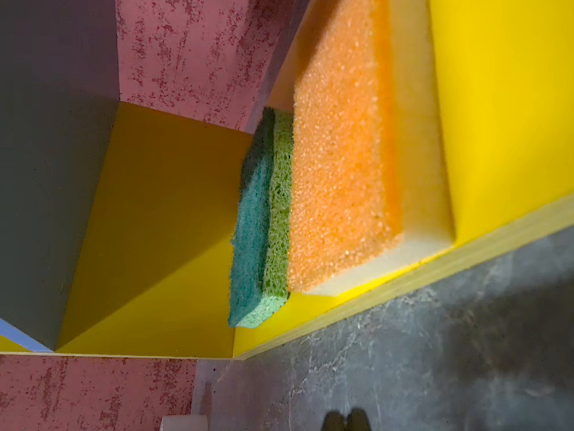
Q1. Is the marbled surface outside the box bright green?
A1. No, it's grey.

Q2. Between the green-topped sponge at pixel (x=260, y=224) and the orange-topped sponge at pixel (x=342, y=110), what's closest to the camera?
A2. orange-topped sponge

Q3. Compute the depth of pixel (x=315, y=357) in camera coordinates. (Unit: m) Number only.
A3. 0.192

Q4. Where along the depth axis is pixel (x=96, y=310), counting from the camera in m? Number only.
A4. 0.306

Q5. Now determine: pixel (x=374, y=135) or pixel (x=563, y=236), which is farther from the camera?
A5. pixel (x=374, y=135)

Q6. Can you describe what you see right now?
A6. Two sponges, one orange and white and the other in shades of green, stand side by side in a yellow container, with a grey marbled surface and a mottled pinkish-red area around it.

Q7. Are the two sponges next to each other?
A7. Yes, the two sponges are side by side.

